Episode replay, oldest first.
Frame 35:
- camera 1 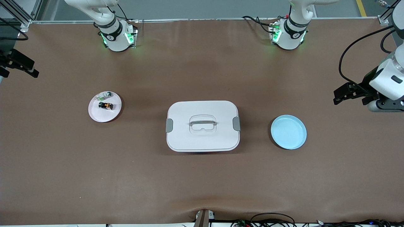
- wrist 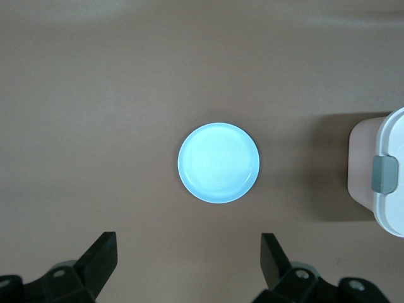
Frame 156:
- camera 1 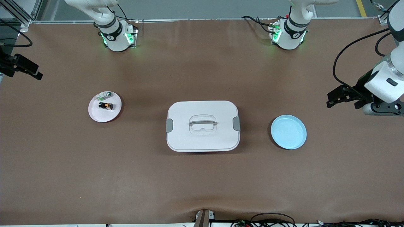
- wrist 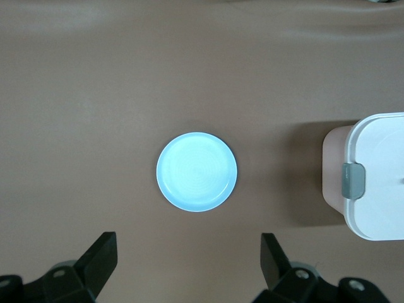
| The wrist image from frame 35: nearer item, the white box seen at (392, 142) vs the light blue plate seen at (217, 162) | the white box |
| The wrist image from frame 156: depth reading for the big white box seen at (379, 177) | 0.439 m |
